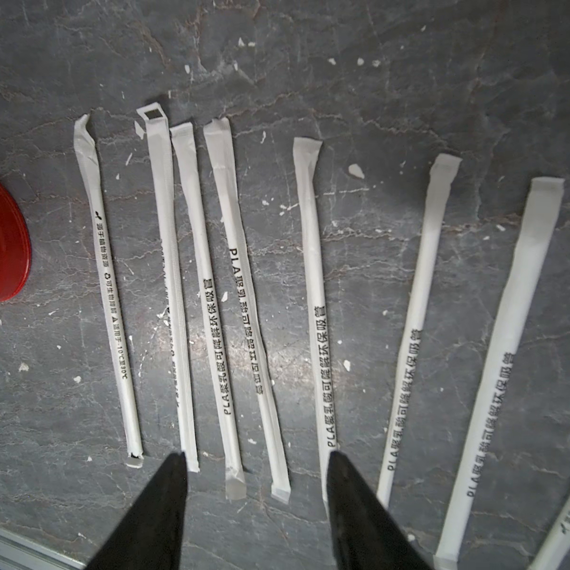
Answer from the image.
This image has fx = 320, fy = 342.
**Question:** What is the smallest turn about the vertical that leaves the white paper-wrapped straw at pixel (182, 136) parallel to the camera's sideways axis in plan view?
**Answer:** 84 deg

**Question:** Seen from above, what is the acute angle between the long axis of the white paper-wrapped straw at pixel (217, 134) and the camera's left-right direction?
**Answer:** 81 deg

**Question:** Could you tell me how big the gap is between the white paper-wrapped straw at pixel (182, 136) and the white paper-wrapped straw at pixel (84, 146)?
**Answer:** 2 inches

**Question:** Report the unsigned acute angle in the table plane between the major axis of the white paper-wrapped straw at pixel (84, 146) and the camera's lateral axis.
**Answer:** 89 deg

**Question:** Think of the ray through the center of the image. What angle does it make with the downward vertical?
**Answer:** 18 deg

